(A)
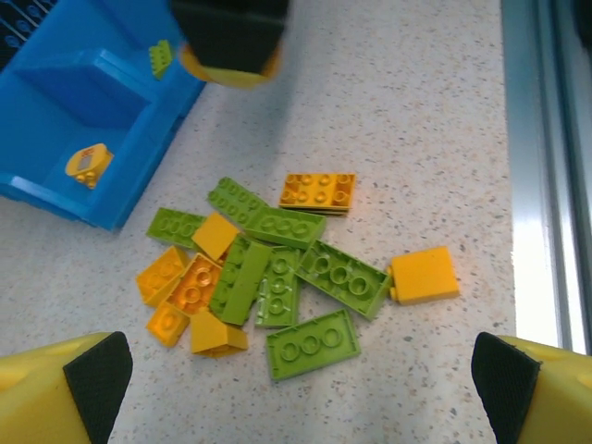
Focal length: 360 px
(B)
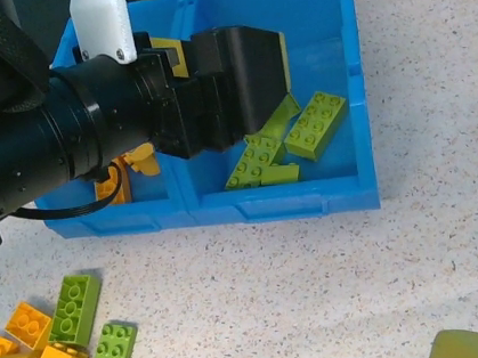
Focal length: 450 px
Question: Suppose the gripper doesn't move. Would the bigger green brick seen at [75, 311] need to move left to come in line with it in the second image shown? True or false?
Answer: false

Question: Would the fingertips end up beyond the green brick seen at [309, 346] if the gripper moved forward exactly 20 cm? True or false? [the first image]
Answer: true

